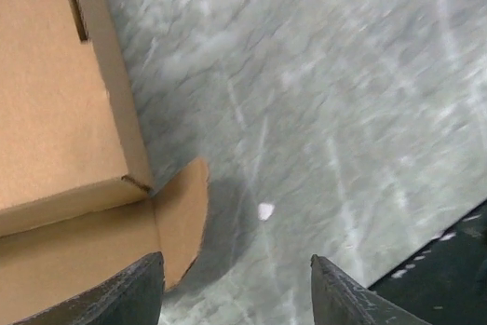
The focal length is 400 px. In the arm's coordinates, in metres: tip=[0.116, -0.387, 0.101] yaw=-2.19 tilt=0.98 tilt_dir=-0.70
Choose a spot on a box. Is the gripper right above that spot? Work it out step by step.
Box: pixel (3, 147)
Going straight down, the gripper lands at: (225, 257)
Gap right in the picture ≈ -0.096 m
Gap up in the picture ≈ 0.046 m
Picture right, in the arm's axes = (cos(yaw), sin(yaw)) = (cos(-2.19), sin(-2.19)) = (-0.580, -0.814)
Picture up, in the arm's axes = (-sin(yaw), cos(yaw)) = (0.814, -0.580)
Move = gap right × picture right + gap up × picture up = -0.096 × (-0.580, -0.814) + 0.046 × (0.814, -0.580) = (0.093, 0.051) m
Goal = tip + move = (0.116, -0.387) + (0.093, 0.051) = (0.209, -0.336) m
Length of the move = √(0.093² + 0.051²) = 0.106 m
Lined up (within 0.02 m)? 0.106 ≥ 0.02, so no
